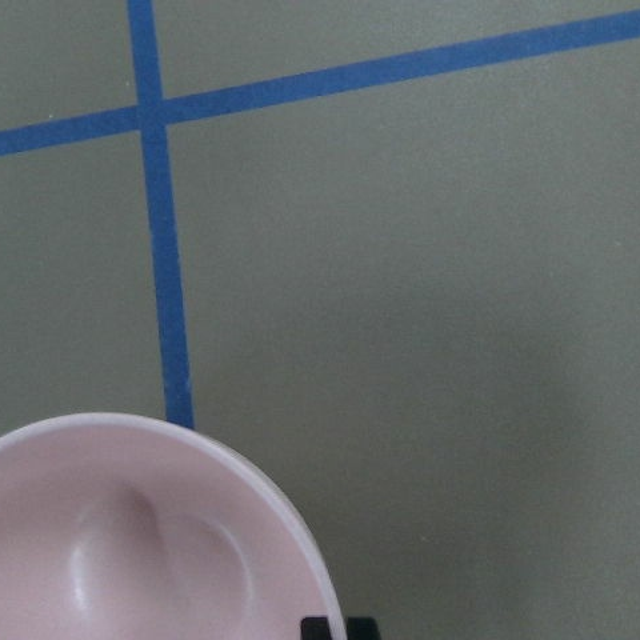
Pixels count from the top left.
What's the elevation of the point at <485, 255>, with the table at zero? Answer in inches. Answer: 0.0 inches
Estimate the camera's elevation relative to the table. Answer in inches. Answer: 8.4 inches
